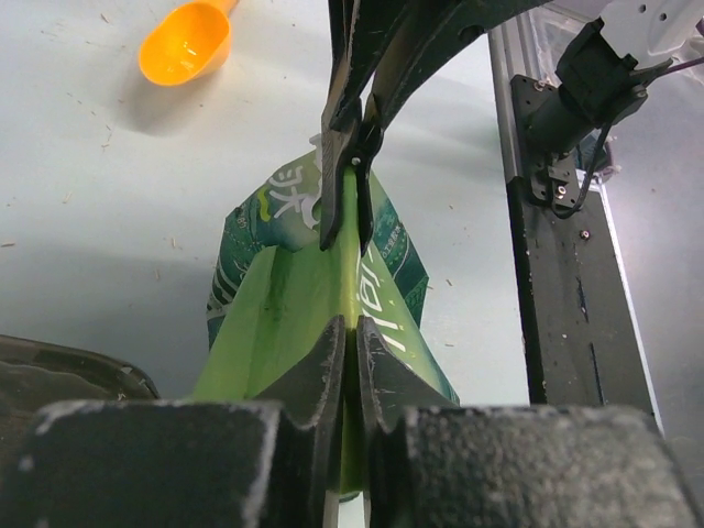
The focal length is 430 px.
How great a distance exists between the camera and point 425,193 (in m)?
0.446

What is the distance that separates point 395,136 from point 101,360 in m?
0.350

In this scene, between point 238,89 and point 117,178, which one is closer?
point 117,178

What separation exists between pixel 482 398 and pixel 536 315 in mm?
107

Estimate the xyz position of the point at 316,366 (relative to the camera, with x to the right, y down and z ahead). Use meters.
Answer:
(-0.009, 0.024, 0.103)

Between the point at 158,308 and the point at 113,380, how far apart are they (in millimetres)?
92

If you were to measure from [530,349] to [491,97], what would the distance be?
1.064ft

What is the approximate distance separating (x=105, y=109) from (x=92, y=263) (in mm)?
149

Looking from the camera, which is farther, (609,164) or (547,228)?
(609,164)

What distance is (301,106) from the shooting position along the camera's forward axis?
0.444 metres

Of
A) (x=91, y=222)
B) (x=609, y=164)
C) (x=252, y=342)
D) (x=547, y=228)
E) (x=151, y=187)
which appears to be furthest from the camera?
(x=609, y=164)

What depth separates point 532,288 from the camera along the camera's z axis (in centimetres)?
43.4

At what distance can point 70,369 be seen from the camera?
23.4cm

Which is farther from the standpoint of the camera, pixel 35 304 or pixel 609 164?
pixel 609 164

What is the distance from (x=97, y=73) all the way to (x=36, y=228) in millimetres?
164

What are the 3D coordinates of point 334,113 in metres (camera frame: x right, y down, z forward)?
(-0.009, -0.070, 0.195)

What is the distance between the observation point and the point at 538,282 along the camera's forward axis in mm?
441

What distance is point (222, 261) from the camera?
10.55 inches

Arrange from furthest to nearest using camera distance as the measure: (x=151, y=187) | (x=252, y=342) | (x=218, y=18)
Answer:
(x=218, y=18) → (x=151, y=187) → (x=252, y=342)

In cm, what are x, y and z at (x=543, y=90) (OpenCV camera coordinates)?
(24.9, -23.4, 56.4)

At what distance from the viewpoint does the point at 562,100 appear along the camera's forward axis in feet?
1.550

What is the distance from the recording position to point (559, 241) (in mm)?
470

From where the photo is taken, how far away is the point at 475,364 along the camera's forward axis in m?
0.382
